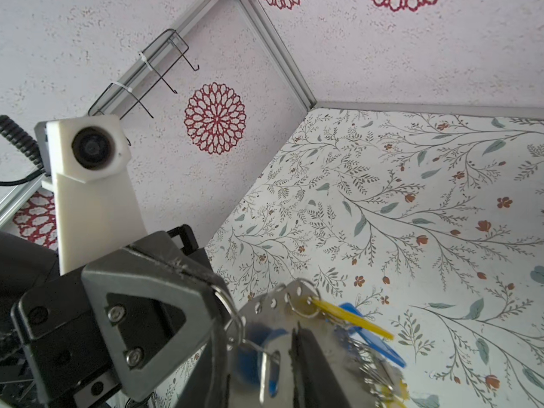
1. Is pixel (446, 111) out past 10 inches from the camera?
yep
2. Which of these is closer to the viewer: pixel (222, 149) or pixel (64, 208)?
pixel (64, 208)
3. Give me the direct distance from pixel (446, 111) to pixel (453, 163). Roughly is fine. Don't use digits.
five inches
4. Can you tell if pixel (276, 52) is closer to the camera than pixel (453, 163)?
nope
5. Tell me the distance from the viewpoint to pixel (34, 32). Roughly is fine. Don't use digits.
nineteen inches
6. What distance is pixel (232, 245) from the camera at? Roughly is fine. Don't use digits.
twenty-six inches
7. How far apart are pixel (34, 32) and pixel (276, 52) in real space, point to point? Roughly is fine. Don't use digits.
twenty inches
